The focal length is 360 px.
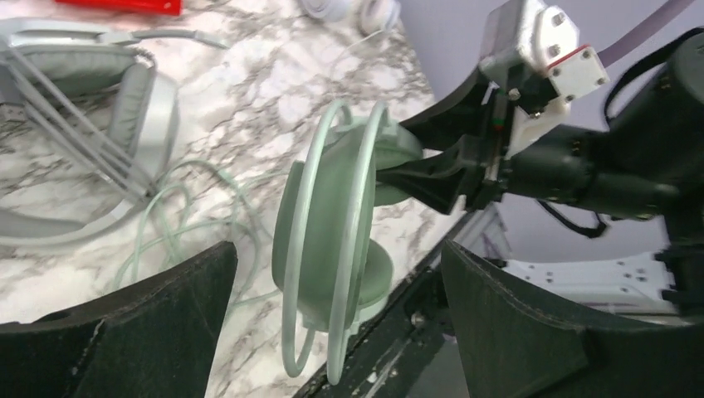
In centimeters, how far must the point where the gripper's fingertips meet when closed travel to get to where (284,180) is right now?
37.1

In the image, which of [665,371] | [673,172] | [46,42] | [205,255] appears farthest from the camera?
[46,42]

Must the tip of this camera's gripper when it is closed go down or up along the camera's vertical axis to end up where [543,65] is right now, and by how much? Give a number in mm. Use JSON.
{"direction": "up", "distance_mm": 83}

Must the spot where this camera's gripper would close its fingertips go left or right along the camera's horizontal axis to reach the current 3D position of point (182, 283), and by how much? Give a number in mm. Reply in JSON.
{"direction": "left", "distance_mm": 40}

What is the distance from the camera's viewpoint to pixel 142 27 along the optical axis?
0.417 m

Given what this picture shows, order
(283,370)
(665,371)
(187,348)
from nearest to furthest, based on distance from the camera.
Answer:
(665,371)
(187,348)
(283,370)

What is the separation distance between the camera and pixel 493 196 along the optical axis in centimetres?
24.9

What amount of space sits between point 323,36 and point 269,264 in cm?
40.0

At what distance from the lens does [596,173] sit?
0.231 m

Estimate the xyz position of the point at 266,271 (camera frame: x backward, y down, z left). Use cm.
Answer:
(-46.1, 8.8, 11.4)

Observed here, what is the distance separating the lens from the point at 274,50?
1.769ft

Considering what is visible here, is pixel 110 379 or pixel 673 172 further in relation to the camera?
pixel 673 172

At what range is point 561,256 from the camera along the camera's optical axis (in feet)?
2.713

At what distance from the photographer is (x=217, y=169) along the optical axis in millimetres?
442

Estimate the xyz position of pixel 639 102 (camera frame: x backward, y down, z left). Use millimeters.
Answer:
(-192, -55, -154)

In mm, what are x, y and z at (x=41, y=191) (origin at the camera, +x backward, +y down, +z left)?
(-327, -10, 289)

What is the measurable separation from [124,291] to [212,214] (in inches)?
14.00

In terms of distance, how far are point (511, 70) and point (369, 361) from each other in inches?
18.69

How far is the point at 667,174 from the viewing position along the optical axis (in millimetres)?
202

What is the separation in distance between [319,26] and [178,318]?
61.6 cm

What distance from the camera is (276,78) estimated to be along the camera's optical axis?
532 mm

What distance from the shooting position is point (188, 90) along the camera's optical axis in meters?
0.438

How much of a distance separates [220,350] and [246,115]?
297 millimetres

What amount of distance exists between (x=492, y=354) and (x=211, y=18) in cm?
53.4

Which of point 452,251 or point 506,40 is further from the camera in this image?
point 506,40

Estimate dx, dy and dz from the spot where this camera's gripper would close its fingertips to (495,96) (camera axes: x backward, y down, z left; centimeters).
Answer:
(-8.3, -8.8, -9.8)
